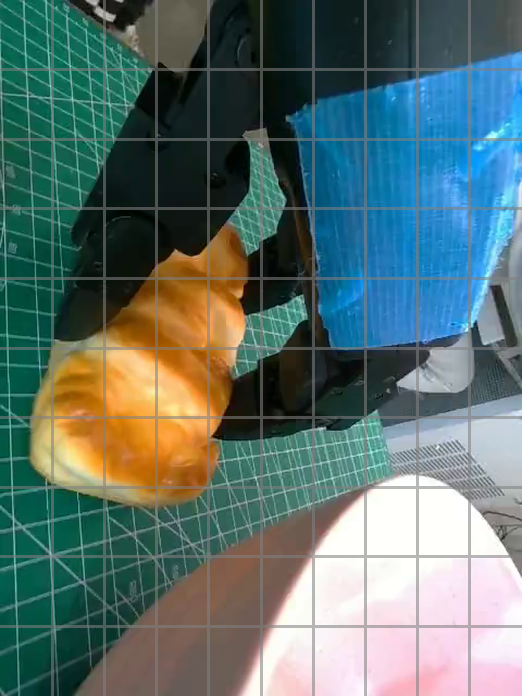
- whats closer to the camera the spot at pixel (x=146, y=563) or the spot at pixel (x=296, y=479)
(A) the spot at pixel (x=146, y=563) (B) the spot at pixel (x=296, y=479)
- A
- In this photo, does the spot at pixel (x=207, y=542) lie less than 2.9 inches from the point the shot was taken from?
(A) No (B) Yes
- A
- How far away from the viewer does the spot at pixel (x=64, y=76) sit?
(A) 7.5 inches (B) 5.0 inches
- A
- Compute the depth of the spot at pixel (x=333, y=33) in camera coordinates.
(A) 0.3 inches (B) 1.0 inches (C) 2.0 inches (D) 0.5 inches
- C
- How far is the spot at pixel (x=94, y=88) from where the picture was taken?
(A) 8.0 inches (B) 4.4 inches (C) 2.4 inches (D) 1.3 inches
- A
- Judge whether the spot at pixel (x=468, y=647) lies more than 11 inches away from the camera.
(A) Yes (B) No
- B
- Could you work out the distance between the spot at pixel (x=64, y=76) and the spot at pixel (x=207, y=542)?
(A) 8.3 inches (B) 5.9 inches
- A
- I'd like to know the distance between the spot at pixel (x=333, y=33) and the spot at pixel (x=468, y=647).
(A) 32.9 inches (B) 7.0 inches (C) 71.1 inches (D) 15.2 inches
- B
